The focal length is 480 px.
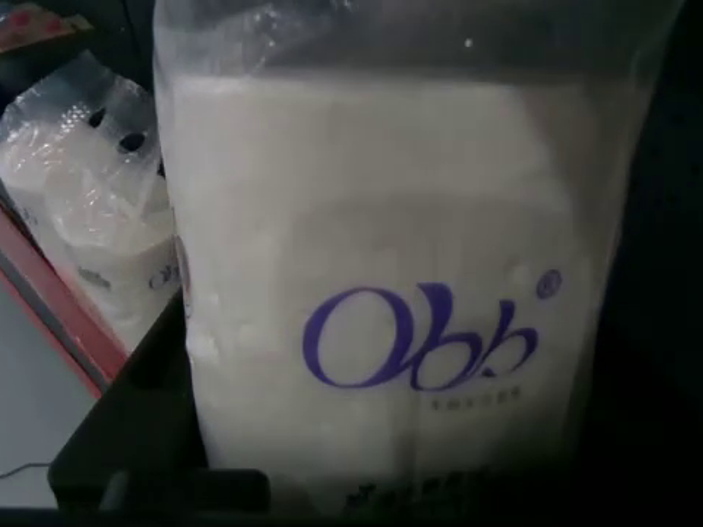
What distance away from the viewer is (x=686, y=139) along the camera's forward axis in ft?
0.986

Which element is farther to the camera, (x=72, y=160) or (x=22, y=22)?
(x=22, y=22)

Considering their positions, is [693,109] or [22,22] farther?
[22,22]

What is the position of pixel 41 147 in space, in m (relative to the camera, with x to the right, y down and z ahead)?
(-0.201, -0.075, 0.301)

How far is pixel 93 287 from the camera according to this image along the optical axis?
0.307m

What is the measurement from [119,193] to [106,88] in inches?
4.50

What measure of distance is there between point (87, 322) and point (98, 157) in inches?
7.85

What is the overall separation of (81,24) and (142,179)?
0.650 meters

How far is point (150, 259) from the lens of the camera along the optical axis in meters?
0.276

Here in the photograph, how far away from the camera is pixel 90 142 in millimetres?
302

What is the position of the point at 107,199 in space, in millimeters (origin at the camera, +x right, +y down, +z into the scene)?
(-140, -36, 270)

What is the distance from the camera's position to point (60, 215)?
11.12 inches

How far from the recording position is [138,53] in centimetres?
68.0

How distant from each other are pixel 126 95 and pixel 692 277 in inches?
16.08

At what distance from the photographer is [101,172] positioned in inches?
11.12

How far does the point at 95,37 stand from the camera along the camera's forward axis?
2.346ft
